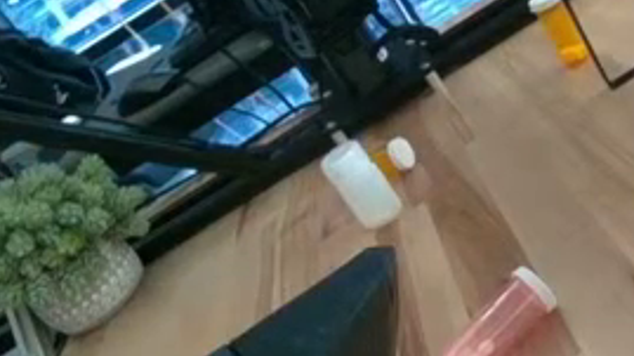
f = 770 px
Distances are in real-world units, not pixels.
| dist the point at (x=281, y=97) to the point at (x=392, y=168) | 0.266 m |
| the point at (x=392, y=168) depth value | 0.621 m |
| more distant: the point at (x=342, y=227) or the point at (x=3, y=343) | The point at (x=3, y=343) |
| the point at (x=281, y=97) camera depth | 0.855 m |
